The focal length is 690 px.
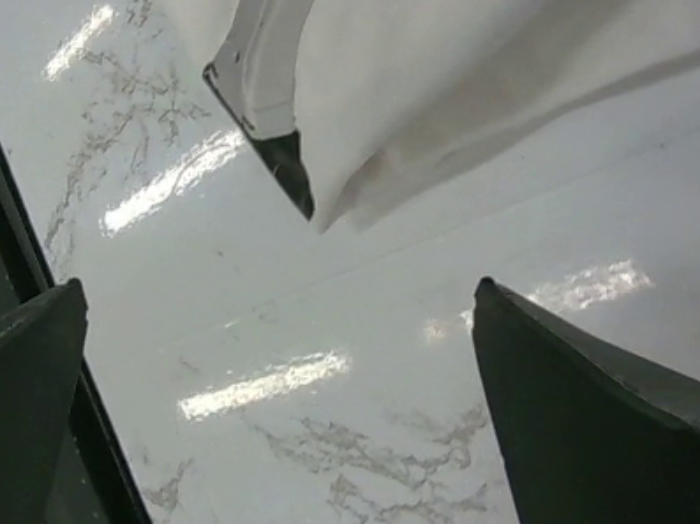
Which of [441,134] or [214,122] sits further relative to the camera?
[214,122]

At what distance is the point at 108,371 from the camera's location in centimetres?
35.1

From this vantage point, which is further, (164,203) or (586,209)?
(164,203)

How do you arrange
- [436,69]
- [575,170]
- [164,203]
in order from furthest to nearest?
[164,203]
[575,170]
[436,69]

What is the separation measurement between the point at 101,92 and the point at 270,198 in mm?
105

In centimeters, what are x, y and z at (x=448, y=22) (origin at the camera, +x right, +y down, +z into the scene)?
(2.4, -5.9, 16.9)

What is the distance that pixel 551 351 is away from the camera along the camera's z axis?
0.370 ft

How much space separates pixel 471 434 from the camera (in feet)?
0.791

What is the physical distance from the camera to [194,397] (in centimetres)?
31.7

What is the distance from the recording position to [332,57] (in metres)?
0.184

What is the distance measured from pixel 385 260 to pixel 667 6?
114 millimetres

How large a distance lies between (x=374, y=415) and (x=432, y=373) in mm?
33

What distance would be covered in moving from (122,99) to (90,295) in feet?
0.350

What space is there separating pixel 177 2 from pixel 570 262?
152 millimetres

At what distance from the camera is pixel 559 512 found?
0.113 meters

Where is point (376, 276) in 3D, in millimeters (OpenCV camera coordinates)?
(9, 5, 245)

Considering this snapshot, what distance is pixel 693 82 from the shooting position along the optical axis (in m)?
0.178

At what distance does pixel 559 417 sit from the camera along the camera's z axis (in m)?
0.111

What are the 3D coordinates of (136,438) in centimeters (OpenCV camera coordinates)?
(-11.0, 9.0, 35.2)

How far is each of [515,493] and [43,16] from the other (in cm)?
29.5

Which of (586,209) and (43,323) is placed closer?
(43,323)

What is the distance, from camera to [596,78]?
0.189 meters

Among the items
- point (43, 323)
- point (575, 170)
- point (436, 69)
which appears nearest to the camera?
point (43, 323)
